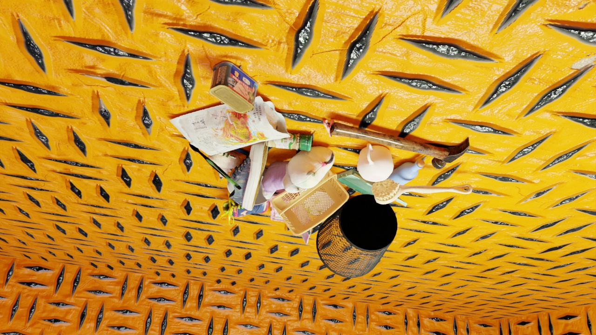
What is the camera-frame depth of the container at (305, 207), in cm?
115.9
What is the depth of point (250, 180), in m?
1.073
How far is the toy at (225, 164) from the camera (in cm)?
115.3
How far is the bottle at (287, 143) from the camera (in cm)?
103.8
